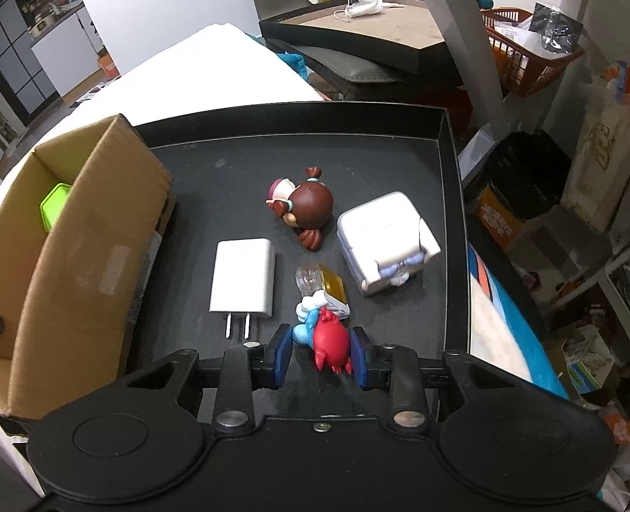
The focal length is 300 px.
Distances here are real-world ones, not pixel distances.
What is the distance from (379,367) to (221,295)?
0.358ft

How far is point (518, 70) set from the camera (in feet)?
0.82

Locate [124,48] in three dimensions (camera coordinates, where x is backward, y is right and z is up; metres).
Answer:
(-0.929, -0.886, 0.965)

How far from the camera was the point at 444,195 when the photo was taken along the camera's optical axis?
0.637 feet

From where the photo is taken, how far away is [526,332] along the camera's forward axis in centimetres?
15.7

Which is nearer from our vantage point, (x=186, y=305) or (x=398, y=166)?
(x=186, y=305)

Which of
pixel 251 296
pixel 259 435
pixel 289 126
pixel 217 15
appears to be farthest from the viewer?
pixel 217 15

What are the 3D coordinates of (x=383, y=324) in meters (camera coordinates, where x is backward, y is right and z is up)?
(-0.166, 0.039, -0.039)

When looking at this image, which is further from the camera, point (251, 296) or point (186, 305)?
point (186, 305)

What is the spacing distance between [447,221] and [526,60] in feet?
0.86

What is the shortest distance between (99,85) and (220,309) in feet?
5.57

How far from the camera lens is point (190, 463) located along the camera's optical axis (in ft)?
0.13

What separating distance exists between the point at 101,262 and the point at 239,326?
0.09m

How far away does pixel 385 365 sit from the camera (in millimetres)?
92

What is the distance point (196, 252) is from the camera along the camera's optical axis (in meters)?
0.21

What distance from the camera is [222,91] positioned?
31.1cm

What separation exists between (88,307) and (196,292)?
7.8 centimetres

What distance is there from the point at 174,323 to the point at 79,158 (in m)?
0.16

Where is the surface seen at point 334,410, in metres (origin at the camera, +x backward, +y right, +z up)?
(-0.149, 0.010, -0.085)

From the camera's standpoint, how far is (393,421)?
2.17 inches

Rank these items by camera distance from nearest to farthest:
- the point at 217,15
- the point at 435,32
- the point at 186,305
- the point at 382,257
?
the point at 382,257, the point at 186,305, the point at 435,32, the point at 217,15

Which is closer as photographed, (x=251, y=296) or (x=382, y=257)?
(x=382, y=257)

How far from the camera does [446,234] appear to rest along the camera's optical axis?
181 mm
